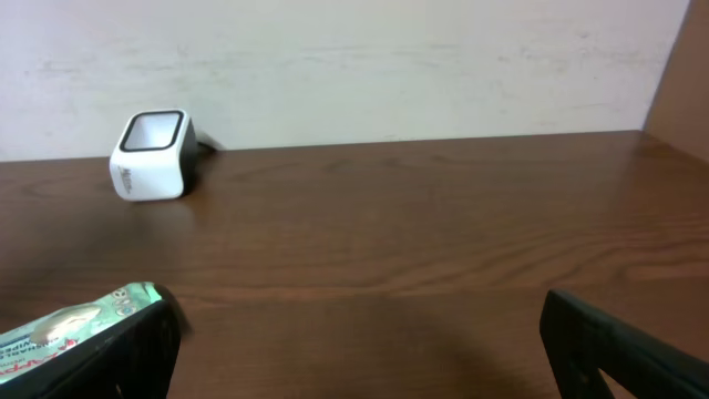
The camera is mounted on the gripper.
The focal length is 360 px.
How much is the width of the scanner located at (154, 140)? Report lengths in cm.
10.5cm

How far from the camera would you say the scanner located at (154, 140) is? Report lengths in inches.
18.3in

